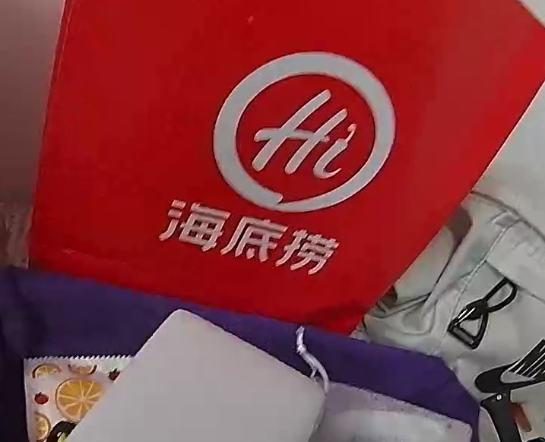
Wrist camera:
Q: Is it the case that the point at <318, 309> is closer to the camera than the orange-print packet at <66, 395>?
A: No
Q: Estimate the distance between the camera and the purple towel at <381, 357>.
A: 323 mm
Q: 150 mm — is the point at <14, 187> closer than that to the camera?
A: No
